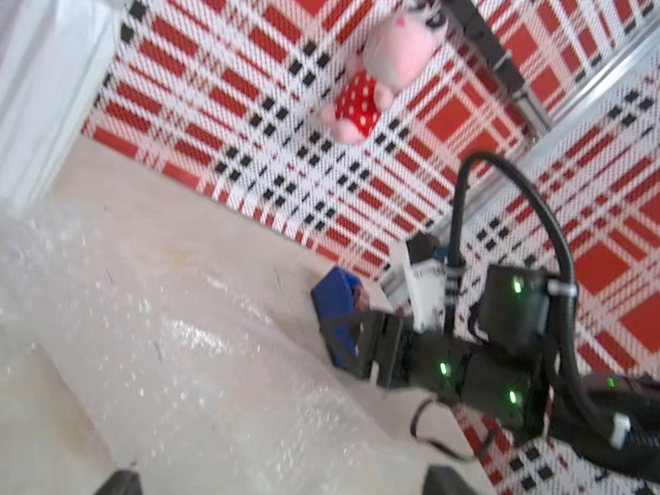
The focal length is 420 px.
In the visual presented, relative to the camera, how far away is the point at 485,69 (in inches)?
30.95

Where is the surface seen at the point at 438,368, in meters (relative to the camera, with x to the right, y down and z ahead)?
(0.094, 0.102, 0.396)

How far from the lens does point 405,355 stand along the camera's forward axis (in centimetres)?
41.3

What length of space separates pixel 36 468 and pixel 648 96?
1016 mm

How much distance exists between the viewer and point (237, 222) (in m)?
0.693

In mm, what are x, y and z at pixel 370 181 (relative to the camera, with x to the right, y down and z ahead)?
(75, -123, 863)

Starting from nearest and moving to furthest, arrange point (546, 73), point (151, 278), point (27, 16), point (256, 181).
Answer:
point (27, 16) < point (151, 278) < point (256, 181) < point (546, 73)

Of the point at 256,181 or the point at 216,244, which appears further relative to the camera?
the point at 256,181

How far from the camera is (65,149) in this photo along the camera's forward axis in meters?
0.335

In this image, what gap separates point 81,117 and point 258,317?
31.2 cm

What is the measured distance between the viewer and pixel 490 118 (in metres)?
0.867

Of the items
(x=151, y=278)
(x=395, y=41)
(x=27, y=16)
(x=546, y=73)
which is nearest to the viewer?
(x=27, y=16)

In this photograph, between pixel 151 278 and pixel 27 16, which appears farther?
pixel 151 278

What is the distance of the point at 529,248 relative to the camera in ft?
2.910

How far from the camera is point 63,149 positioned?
330 mm

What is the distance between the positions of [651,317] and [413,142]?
464 millimetres

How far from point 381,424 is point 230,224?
358 millimetres

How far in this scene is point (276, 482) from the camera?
0.392 metres

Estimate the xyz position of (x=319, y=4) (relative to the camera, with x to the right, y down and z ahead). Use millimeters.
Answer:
(-19, -328, 615)

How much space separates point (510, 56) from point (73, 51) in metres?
0.675

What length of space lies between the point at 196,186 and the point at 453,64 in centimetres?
48.1

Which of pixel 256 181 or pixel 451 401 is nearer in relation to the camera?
pixel 451 401

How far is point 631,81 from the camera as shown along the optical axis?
0.852m
